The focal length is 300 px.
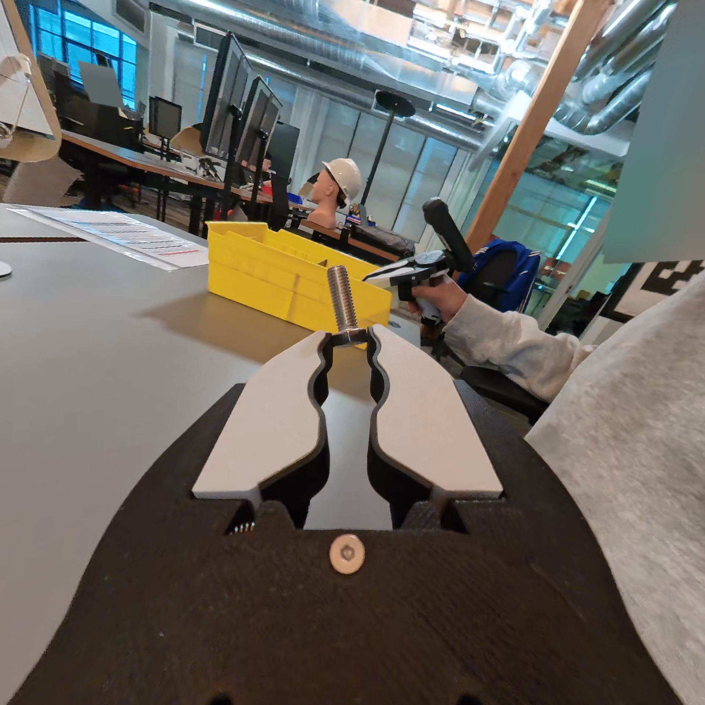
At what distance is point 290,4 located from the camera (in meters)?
3.738

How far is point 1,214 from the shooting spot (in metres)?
0.460

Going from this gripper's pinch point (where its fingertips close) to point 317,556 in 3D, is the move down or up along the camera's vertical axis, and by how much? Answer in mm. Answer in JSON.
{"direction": "down", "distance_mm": 44}

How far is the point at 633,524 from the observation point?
0.647ft

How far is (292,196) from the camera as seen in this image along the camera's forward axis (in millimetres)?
4628

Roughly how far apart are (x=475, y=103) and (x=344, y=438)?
5653 millimetres

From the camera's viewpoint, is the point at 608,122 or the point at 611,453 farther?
the point at 608,122

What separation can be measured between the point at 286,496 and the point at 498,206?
120.28 inches

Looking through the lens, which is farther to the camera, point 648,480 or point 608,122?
point 608,122

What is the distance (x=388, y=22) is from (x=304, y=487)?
537.6 centimetres

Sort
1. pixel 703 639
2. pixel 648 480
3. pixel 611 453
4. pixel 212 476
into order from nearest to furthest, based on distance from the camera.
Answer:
pixel 212 476 < pixel 703 639 < pixel 648 480 < pixel 611 453

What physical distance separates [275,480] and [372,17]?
213.08 inches

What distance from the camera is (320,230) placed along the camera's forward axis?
1729 mm

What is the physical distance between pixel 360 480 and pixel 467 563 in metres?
0.203

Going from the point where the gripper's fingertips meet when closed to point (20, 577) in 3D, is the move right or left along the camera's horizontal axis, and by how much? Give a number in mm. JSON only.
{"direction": "left", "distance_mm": 143}

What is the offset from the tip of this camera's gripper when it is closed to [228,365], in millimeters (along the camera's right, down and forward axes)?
(-131, 23, 171)

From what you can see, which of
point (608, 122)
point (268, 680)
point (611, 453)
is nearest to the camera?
point (268, 680)

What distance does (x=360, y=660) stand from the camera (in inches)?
1.55

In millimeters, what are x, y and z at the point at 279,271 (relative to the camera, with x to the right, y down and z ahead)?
(-106, -117, 430)

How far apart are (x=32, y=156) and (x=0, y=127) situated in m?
0.043

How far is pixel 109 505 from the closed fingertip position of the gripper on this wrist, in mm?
164

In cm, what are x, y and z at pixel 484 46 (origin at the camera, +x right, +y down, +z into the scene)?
(156.6, -363.0, 350.8)

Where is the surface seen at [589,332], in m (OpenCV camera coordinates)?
(2.198, -0.189, 2.738)

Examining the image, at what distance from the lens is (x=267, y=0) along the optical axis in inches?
150.20

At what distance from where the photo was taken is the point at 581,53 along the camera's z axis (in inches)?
83.31

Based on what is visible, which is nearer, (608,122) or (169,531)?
(169,531)

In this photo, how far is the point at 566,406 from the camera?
279 millimetres
